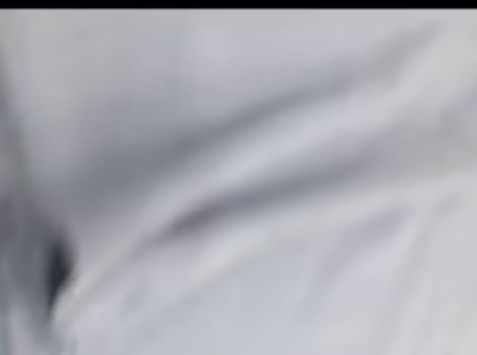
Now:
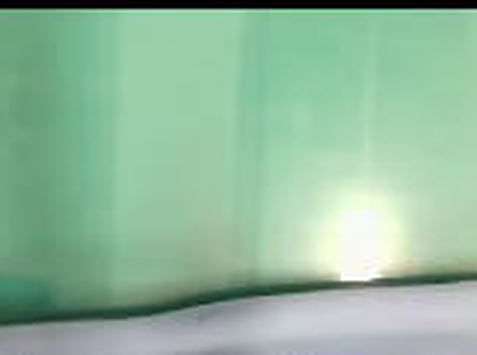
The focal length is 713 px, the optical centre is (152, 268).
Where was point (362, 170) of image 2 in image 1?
out of view
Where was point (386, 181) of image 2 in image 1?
out of view
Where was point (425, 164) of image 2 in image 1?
out of view
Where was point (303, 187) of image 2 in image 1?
out of view
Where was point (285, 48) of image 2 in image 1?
out of view
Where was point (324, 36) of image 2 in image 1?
out of view
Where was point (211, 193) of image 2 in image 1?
out of view
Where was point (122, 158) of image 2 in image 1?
out of view
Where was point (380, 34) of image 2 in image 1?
out of view
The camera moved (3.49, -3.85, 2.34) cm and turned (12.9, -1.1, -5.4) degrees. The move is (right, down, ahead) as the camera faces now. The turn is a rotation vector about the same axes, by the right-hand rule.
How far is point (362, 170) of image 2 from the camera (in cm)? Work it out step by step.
In image 1: out of view, so can't triangulate
Depth by eye: about 29.4 cm
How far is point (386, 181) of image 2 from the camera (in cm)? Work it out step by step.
In image 1: out of view, so can't triangulate
Depth by eye: about 29.9 cm
